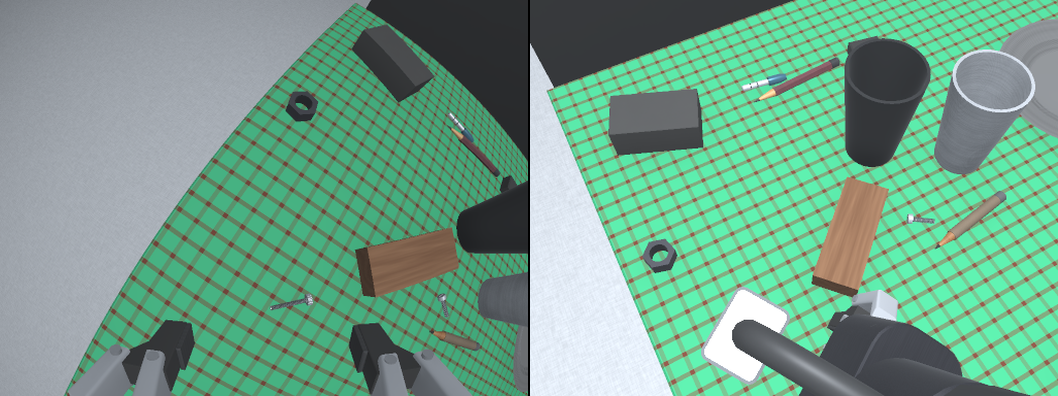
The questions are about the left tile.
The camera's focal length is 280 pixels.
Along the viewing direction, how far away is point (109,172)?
1.08m
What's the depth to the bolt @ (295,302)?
0.20m
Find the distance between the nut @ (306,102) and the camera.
0.25m
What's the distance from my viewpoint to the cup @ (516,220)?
0.17m
